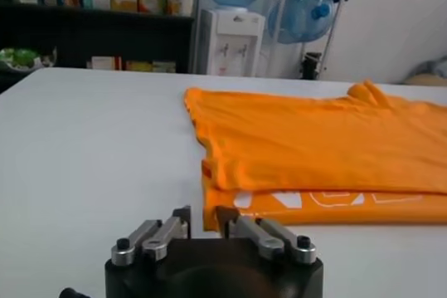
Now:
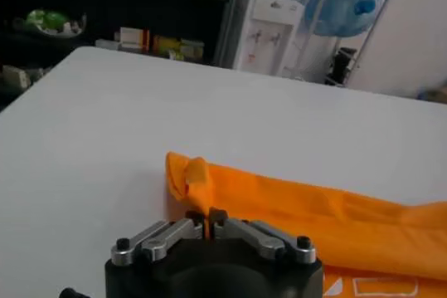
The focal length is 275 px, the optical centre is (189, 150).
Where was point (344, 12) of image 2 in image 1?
[303, 19]
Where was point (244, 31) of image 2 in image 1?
[211, 46]
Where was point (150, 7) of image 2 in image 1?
[119, 34]
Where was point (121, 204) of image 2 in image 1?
[77, 203]
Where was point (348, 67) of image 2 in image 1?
[316, 70]
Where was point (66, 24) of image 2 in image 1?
[36, 59]
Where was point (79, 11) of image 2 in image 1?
[49, 46]
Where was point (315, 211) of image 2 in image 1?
[285, 186]
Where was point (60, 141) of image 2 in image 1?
[13, 151]
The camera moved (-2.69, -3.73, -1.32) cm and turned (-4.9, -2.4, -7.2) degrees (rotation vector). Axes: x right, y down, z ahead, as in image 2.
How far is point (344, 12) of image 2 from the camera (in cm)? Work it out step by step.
Same point in image 1: (303, 19)
Lens distortion: small
Corrected for the turn = (303, 19) rotated by (4.9, 2.4, 7.2) degrees = (340, 3)
Shift in y = 3 − 12 = -9 px, too small to triangulate
Estimated depth ≈ 134.8 cm
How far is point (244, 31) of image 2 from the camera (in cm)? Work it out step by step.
Same point in image 1: (211, 46)
Lens distortion: small
Corrected for the turn = (211, 46) rotated by (4.9, 2.4, 7.2) degrees = (239, 22)
Shift in y = 22 − 31 = -9 px, too small to triangulate
Estimated depth ≈ 140.3 cm
